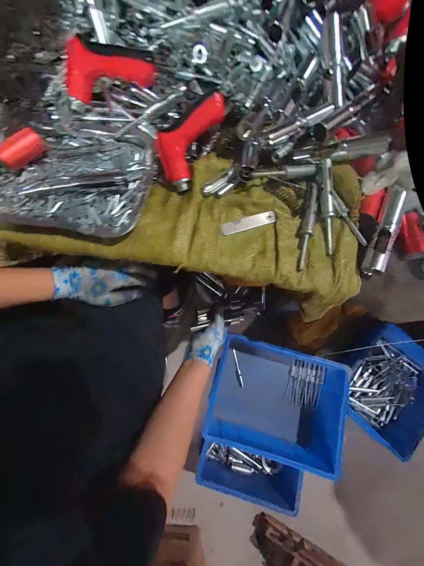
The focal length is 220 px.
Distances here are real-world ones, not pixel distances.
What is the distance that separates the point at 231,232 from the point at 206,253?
5.4cm

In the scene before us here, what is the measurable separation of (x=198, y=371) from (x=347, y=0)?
0.66m

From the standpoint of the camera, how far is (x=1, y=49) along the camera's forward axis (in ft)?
1.04

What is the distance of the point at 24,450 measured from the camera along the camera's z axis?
274 mm

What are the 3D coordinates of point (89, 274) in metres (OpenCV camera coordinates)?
(-0.209, -0.014, 0.372)

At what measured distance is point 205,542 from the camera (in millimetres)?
736

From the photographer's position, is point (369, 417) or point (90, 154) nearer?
point (90, 154)

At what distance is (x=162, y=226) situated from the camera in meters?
0.32

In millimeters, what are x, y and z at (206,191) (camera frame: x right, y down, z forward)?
(-8, -142, 338)

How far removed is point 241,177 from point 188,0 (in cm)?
27.5

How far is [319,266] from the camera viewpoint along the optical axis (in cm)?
31.3

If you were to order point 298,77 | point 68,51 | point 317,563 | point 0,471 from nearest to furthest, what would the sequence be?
1. point 0,471
2. point 68,51
3. point 298,77
4. point 317,563

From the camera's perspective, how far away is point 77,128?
341mm

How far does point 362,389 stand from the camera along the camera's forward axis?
783mm

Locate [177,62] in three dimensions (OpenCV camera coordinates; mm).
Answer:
(-52, -336, 332)

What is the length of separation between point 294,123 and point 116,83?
28.2cm

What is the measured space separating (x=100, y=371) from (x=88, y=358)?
3.0cm

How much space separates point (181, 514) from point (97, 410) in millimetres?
671

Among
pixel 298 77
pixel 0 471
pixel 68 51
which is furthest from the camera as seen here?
pixel 298 77

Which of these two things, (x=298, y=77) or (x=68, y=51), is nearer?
(x=68, y=51)

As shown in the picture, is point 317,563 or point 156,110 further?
point 317,563

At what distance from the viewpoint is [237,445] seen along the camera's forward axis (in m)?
0.54

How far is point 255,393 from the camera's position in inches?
26.85
